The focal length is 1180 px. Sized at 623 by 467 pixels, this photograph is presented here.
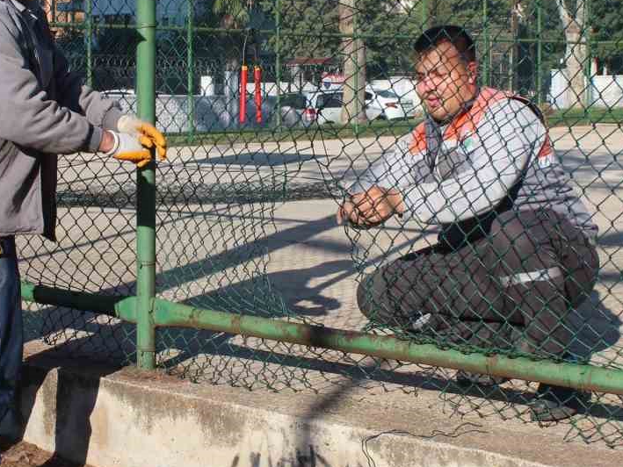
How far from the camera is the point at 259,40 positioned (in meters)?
8.56

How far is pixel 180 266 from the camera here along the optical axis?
6607mm

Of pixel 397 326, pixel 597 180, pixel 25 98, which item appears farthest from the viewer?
pixel 597 180

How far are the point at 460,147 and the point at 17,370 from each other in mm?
1592

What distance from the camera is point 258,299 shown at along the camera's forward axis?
5.07 m

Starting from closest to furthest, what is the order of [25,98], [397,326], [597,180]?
[25,98]
[397,326]
[597,180]

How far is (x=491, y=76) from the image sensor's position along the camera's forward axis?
251 inches

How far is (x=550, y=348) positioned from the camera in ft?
12.1

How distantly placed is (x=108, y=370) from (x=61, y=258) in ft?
10.6

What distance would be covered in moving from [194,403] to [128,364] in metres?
0.50

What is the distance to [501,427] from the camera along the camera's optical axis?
3432 mm

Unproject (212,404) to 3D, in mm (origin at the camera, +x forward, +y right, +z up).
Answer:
(3685, -308, -527)

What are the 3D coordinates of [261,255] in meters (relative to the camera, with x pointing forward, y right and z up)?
(7.12, -0.30, -0.13)

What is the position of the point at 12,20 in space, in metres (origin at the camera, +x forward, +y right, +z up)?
(3.46, -0.89, 0.64)

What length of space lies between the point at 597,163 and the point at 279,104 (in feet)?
28.8

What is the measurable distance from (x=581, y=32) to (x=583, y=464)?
2.22 m

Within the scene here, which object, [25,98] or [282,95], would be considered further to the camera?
[282,95]

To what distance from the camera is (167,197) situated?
9.61 meters

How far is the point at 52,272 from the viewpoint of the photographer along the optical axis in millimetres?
6610

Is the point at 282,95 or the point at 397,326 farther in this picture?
the point at 282,95

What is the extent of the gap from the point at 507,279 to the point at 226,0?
6.37 m

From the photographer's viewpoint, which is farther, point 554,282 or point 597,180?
point 597,180

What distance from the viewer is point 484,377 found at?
3.87m
